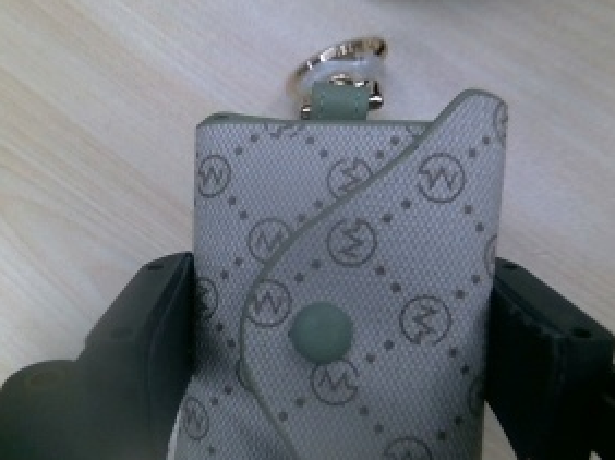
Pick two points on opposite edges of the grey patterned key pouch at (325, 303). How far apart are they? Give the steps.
Physical size ≈ 4.6 cm
Endpoints: (198, 295), (488, 315)
Size in the image = √((488 − 198)² + (315 − 295)²) = 291 px
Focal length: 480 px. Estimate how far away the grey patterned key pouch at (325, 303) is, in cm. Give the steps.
Distance = focal length × physical size ÷ size in the image = 480 × 4.6 ÷ 291 = 7.6 cm
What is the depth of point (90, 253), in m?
0.159
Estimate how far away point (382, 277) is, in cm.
7.0
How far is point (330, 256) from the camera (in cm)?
7.1
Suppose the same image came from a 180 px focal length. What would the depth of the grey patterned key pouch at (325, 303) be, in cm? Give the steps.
Distance = focal length × physical size ÷ size in the image = 180 × 4.6 ÷ 291 = 2.8 cm
